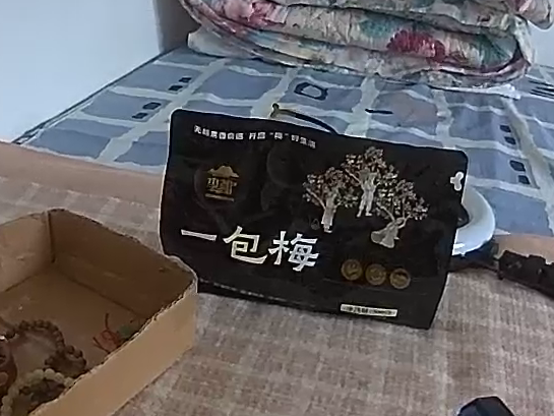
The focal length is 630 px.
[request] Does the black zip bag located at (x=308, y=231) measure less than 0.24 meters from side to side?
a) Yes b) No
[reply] a
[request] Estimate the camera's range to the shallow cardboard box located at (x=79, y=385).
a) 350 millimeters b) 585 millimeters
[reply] a
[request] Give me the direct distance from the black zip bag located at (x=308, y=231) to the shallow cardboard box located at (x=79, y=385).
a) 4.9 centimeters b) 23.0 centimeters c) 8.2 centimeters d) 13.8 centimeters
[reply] b
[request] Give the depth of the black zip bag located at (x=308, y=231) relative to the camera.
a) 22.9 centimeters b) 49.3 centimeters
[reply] b
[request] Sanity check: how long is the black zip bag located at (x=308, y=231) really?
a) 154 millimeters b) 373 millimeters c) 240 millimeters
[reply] c
